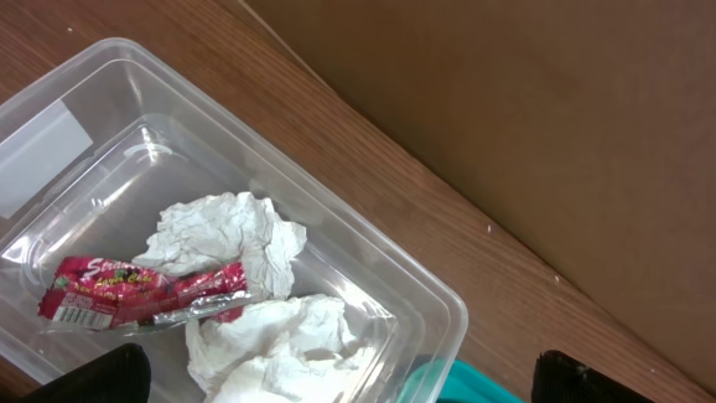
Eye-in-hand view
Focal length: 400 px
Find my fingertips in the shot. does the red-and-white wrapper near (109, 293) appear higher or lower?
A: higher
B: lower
A
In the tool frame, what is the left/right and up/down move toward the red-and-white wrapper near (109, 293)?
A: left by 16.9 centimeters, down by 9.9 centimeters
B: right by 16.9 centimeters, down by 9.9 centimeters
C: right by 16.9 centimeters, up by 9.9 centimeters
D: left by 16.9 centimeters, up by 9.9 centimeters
A
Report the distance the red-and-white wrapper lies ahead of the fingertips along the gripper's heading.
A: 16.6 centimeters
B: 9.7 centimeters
A
